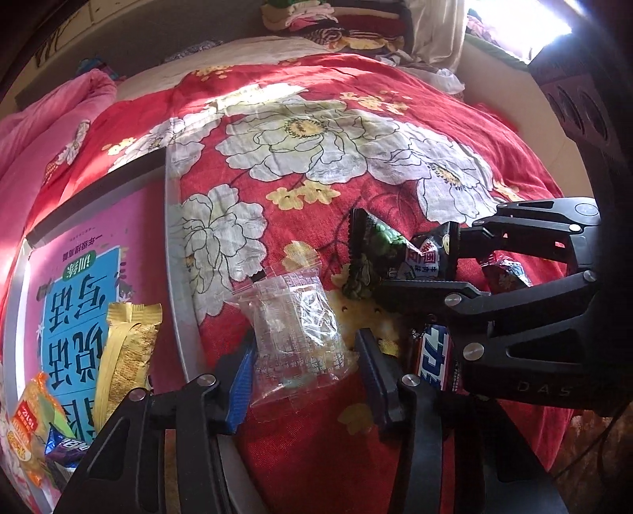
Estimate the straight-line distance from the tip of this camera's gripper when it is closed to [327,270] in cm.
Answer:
3.7

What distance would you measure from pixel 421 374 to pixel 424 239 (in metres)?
0.070

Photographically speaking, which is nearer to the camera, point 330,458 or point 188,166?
point 330,458

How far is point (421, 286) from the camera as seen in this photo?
0.102 m

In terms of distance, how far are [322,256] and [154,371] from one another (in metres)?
0.120

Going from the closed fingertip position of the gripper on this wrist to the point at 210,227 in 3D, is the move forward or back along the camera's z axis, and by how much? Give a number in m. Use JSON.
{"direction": "forward", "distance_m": 0.029}

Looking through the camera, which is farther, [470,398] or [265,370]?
[265,370]

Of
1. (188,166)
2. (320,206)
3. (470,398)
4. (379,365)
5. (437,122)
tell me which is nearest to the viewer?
(470,398)

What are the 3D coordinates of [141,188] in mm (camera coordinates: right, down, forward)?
(-157, -76, 177)

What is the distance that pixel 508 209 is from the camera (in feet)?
0.368

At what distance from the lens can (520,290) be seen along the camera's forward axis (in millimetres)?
65

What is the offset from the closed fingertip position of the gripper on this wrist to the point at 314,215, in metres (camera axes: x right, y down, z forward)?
(0.002, -0.070, 0.024)

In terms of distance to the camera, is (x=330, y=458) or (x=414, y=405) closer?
(x=414, y=405)

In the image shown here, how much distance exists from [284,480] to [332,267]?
0.388ft

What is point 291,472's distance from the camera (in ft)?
0.290

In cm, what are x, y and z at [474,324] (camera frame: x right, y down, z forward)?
(5.8, 1.9, 7.2)

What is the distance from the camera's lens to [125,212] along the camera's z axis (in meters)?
0.166

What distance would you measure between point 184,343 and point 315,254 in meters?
0.085

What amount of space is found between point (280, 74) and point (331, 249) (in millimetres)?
414

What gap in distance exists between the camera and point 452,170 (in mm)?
176

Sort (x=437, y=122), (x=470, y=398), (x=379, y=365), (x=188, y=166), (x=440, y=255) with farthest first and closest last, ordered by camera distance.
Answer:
(x=437, y=122)
(x=188, y=166)
(x=440, y=255)
(x=379, y=365)
(x=470, y=398)

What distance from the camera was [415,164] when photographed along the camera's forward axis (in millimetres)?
172

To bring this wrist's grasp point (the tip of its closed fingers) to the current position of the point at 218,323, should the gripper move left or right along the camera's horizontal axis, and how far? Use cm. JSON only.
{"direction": "left", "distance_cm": 5.2}

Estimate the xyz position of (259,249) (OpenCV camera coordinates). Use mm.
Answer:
(-32, -13, 146)

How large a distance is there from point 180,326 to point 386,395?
92 millimetres

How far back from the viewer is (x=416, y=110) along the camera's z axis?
0.250m

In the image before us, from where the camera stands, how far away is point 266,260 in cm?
14.2
